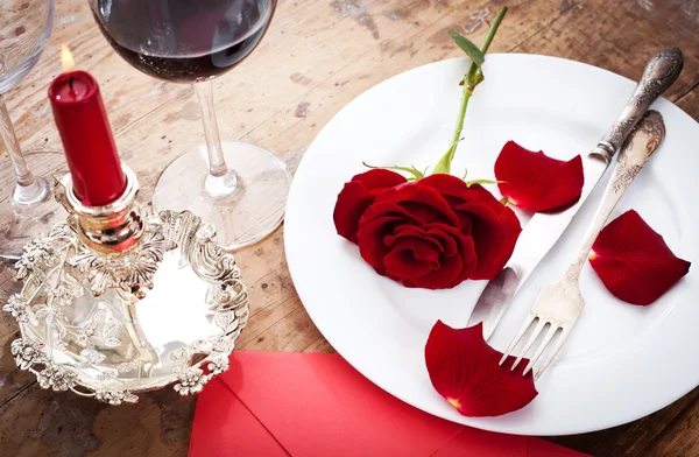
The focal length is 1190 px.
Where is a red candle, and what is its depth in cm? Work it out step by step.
Pixel: (86, 139)
Edges: (68, 72), (105, 204)
Size in the image = sqrt((105 - 68)^2 + (204 - 72)^2) = 137 px
Physical size: about 6.0 cm
Distance from the camera = focal length * physical size / size in the image = 1190 * 6.0 / 137 = 52.1 cm
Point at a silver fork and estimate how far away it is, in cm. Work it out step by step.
Pixel: (567, 288)
Edges: (523, 372), (656, 111)
Size in the image = sqrt((656 - 523)^2 + (372 - 111)^2) = 293 px
Physical size: about 16.6 cm
Distance from the camera = focal length * physical size / size in the image = 1190 * 16.6 / 293 = 67.4 cm
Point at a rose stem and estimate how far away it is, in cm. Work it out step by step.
Pixel: (467, 93)
Edges: (442, 171), (502, 7)
Size in the image = sqrt((502 - 442)^2 + (171 - 7)^2) = 175 px
Physical size: about 10.7 cm
Distance from the camera = focal length * physical size / size in the image = 1190 * 10.7 / 175 = 72.8 cm
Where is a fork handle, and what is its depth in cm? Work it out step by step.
Pixel: (622, 178)
Edges: (569, 279), (657, 112)
Size in the image = sqrt((657 - 569)^2 + (279 - 112)^2) = 189 px
Physical size: about 11.1 cm
Distance from the camera = focal length * physical size / size in the image = 1190 * 11.1 / 189 = 69.9 cm
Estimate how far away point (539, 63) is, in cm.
74.0
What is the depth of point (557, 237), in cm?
67.0
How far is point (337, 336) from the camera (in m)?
0.63
